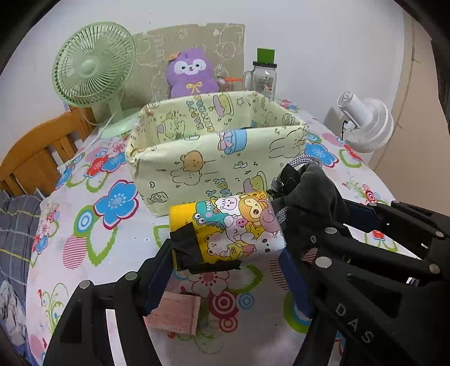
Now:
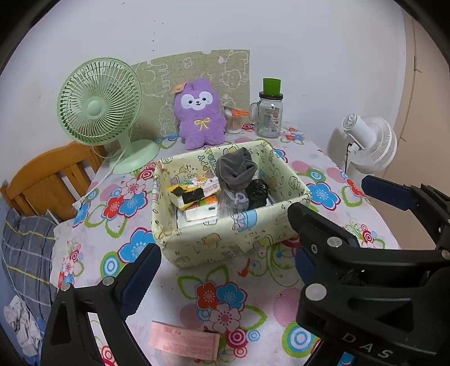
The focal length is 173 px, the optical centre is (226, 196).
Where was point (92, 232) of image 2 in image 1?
[72, 191]
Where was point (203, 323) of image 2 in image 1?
[179, 282]
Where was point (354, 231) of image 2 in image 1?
[356, 189]
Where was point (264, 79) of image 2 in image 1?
[258, 49]
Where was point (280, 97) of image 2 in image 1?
[274, 65]
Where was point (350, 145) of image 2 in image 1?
[346, 122]
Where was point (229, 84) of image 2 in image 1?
[223, 55]
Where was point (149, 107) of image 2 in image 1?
[142, 76]
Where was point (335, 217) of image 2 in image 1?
[334, 173]
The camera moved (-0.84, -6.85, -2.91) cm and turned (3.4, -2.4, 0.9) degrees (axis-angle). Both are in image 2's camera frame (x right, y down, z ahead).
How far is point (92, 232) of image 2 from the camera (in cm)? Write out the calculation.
Match in image 1: (72, 191)
Lens distortion: too large to triangulate
Estimated depth ≈ 28.4 cm
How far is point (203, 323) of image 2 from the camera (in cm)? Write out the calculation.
Match in image 1: (179, 282)
Lens distortion: too large to triangulate
Estimated depth ≈ 18.1 cm
